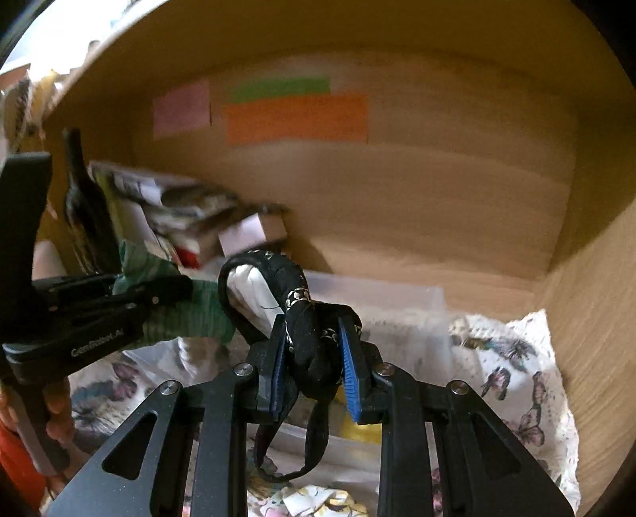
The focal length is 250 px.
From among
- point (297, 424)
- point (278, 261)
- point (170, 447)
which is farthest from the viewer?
point (297, 424)

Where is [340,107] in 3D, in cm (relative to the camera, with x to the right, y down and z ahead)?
(3.5, -19.5, 26.0)

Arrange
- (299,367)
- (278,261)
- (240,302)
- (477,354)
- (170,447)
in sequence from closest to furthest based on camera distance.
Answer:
(170,447) < (299,367) < (278,261) < (240,302) < (477,354)

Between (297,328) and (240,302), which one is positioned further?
(240,302)

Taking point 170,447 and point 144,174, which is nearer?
point 170,447

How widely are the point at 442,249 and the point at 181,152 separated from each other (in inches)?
17.68

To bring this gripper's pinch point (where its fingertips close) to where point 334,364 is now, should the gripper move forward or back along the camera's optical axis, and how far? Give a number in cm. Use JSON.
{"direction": "back", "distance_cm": 3.4}

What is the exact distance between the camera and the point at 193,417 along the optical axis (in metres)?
0.061

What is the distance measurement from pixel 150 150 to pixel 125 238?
0.629 ft

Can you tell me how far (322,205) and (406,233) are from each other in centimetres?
12.2

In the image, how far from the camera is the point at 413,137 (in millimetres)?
252

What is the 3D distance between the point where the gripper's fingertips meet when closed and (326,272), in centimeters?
26.1

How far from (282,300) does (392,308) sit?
182 millimetres

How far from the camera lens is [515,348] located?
0.206 m

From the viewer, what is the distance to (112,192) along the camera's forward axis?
0.266 m

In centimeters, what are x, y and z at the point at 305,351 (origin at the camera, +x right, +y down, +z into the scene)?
(-0.3, 3.5, 9.4)

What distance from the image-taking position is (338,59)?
0.739ft

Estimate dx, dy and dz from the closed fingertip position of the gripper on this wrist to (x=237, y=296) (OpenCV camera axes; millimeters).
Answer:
(-46, -17, 15)

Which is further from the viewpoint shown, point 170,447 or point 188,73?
point 188,73

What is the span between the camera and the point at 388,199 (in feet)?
0.995

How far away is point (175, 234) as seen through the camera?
29.1 cm

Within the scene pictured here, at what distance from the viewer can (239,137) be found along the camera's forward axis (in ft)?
1.040

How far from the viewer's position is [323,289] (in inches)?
10.50

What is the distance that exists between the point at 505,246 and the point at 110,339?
1.388 feet

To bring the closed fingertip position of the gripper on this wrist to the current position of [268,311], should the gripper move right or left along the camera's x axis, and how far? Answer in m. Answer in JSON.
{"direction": "left", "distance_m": 0.025}

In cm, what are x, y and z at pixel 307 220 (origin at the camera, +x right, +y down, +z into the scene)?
(-0.7, -6.3, 35.5)

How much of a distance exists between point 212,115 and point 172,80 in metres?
0.118
